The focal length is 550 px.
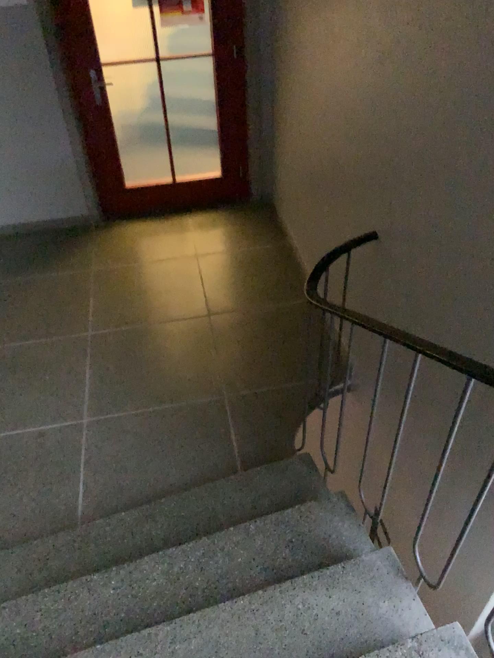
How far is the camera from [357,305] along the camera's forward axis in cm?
252

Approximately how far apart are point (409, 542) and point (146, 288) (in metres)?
2.19

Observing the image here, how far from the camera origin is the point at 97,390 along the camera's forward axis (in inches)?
116

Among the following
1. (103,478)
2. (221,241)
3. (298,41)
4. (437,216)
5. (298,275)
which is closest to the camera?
(437,216)

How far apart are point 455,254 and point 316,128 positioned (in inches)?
52.1

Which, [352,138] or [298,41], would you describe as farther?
[298,41]

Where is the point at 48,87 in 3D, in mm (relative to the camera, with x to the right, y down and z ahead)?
(-1304, -1554, 3637)

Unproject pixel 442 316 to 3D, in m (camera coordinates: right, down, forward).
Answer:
(0.65, -0.02, 1.83)

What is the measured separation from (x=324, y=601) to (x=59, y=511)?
1.31 metres

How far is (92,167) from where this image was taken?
404 centimetres

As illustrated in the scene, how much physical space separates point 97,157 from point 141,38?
864mm

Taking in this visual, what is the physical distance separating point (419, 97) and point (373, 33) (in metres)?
0.55

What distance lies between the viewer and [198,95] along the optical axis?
3875 mm

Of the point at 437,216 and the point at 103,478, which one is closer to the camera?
the point at 437,216

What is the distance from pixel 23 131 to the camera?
3.75 metres

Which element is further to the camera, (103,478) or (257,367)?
(257,367)

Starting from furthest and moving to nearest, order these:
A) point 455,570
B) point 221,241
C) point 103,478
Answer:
point 221,241
point 103,478
point 455,570

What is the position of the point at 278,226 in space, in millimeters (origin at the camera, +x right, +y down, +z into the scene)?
(237, -712, 4082)

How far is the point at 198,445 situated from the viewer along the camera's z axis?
2672 millimetres

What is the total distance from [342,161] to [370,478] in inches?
62.6

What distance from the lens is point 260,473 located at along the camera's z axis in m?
2.38

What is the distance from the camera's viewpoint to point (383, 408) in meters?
2.49

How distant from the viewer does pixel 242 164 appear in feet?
13.9
